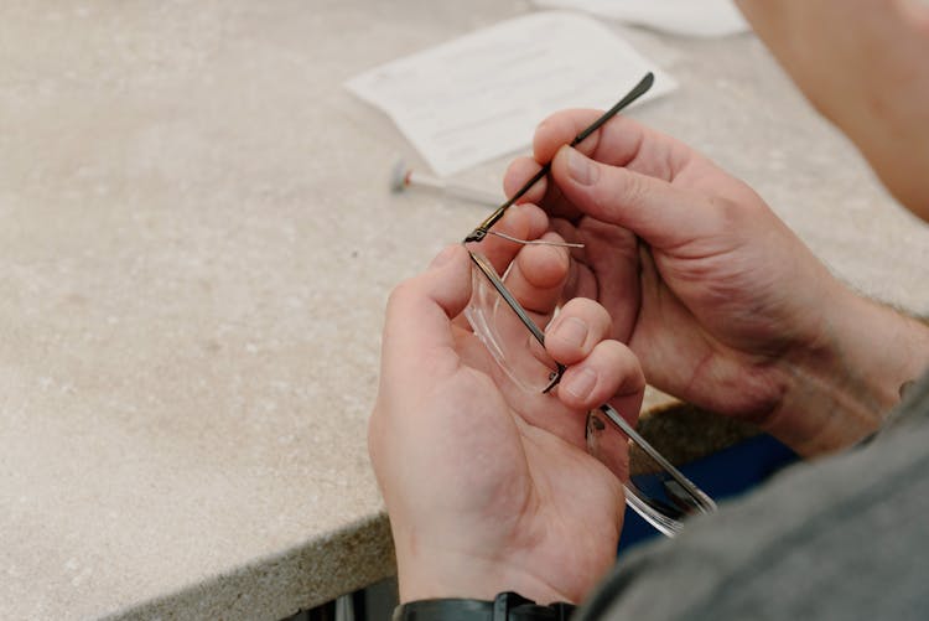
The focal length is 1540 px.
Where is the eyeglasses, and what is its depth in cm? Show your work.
Position in the image: (545, 374)
Opposite edges: (493, 215), (668, 534)
Apparent size = √((668 − 493)² + (534 − 215)²) = 364 px
Physical size ≈ 14.7 cm
Distance from the camera = focal length × physical size / apparent size = 1540 × 14.7 / 364 = 62.2 cm
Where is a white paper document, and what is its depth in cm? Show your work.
Position in the image: (504, 86)
Opposite edges: (366, 101), (645, 58)
Apparent size = √((645 − 366)² + (101 − 58)²) = 282 px
Physical size ≈ 15.7 cm
Distance from the camera = focal length × physical size / apparent size = 1540 × 15.7 / 282 = 85.7 cm
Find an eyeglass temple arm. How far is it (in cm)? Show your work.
Position in the image: (576, 141)
Opposite edges: (465, 241), (653, 74)
Apparent size = √((653 − 465)² + (241 − 74)²) = 251 px
Physical size ≈ 10.8 cm
Distance from the camera = focal length × physical size / apparent size = 1540 × 10.8 / 251 = 66.3 cm
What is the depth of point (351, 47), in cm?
89.3
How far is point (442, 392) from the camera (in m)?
0.57
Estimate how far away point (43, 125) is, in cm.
79.8
